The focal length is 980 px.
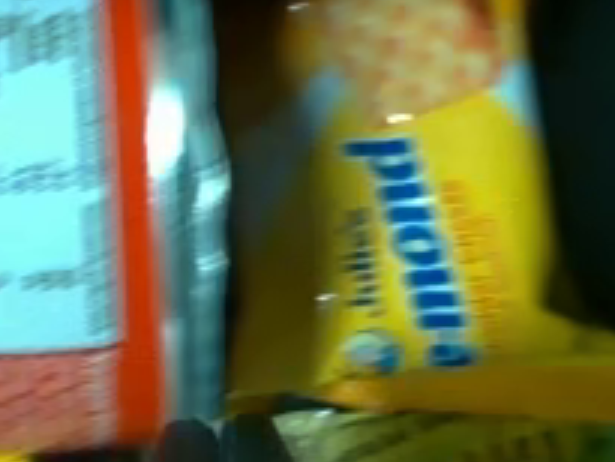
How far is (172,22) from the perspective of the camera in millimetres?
96

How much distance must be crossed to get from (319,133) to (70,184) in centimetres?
5.1

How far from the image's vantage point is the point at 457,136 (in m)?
0.137

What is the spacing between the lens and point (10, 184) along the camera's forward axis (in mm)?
90

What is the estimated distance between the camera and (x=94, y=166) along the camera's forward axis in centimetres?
9.2

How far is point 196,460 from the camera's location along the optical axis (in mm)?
86

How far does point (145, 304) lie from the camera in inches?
3.77

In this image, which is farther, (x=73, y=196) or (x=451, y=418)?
(x=451, y=418)

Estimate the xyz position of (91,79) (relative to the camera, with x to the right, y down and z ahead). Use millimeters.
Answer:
(-21, -15, 92)

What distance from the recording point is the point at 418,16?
0.137 metres

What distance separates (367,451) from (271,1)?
0.065 metres

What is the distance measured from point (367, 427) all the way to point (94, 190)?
65 millimetres

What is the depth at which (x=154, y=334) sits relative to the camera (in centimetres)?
9.7

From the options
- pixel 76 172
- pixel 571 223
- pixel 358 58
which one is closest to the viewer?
pixel 76 172

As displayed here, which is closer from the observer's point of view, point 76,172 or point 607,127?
point 76,172

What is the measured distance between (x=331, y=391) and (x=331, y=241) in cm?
2.1

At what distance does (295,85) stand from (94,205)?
0.051 m

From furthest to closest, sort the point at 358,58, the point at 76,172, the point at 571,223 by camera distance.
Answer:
1. the point at 571,223
2. the point at 358,58
3. the point at 76,172

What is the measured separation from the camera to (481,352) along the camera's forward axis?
139mm

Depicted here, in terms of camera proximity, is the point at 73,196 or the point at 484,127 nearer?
the point at 73,196

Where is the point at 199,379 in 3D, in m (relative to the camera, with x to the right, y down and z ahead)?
(-0.011, 0.015, 0.102)

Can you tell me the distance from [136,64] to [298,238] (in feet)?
0.157

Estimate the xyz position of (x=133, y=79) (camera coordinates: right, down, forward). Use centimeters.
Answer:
(-1.7, -1.5, 9.3)
